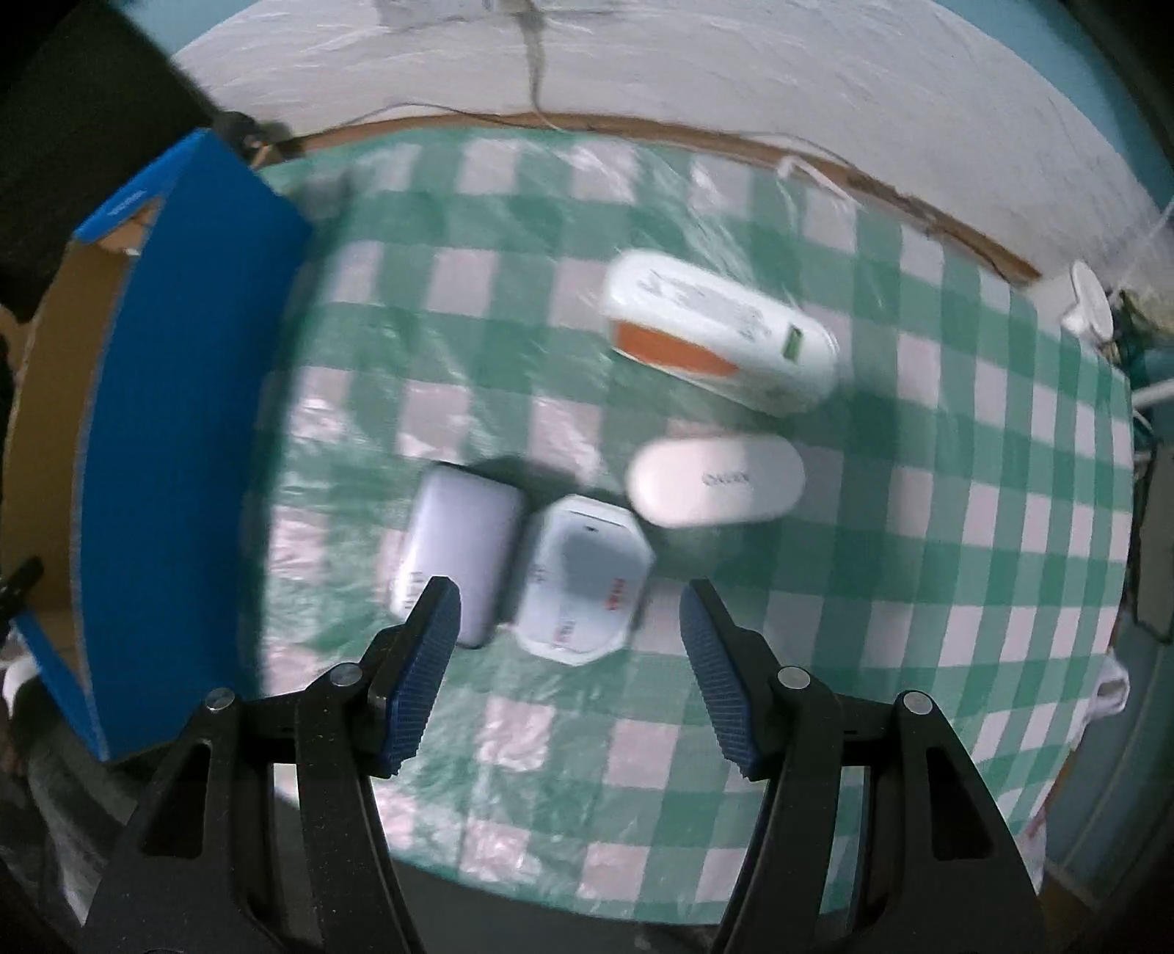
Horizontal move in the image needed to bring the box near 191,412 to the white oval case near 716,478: right.
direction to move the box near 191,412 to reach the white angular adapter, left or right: right
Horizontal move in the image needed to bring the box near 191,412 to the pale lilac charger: right.
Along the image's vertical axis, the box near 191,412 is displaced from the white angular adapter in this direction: up.
